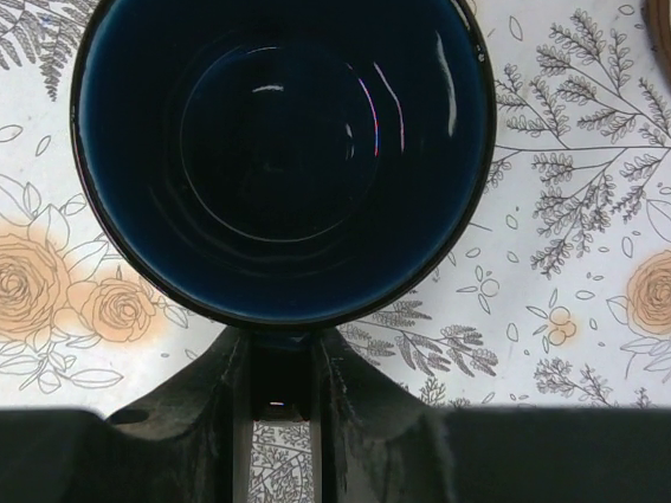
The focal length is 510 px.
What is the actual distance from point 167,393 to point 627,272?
0.223 meters

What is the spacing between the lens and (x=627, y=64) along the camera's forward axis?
22.2cm

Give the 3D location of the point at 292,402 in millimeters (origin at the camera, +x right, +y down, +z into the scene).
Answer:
(-12, 40, 135)

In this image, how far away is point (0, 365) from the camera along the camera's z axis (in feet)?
0.623

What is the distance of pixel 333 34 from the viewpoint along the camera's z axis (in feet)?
0.477

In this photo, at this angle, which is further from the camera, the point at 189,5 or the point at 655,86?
the point at 655,86

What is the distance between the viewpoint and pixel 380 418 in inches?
3.02

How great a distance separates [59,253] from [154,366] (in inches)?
2.30

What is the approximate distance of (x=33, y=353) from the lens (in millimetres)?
192

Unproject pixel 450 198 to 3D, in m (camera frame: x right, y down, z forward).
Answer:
(0.026, -0.012, 0.123)

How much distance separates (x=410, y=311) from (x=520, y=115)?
3.62 inches

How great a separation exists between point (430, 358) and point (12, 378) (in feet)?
0.571

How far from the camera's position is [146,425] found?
70 millimetres

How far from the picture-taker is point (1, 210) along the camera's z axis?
180mm

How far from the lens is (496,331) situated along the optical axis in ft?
0.762

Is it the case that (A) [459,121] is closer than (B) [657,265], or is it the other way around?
(A) [459,121]

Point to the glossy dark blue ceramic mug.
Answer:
[279, 146]

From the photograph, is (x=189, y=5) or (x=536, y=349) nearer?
(x=189, y=5)
